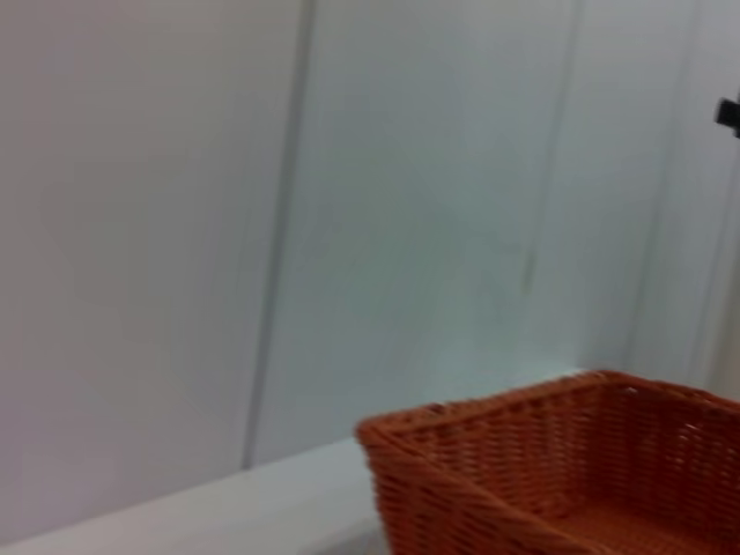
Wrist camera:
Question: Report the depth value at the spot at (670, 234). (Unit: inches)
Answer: The camera is 36.3 inches from the spot at (670, 234).

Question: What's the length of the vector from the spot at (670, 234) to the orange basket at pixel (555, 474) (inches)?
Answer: Somewhere around 20.0 inches.

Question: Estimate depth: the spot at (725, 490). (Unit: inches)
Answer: It's 20.8 inches away.

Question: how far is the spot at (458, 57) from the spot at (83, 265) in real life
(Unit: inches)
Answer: The distance is about 13.2 inches.

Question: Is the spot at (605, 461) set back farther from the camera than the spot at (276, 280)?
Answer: Yes

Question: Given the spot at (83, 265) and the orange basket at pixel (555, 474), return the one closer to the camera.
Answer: The spot at (83, 265) is closer.

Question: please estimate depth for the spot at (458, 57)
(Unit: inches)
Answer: Roughly 22.2 inches from the viewpoint.

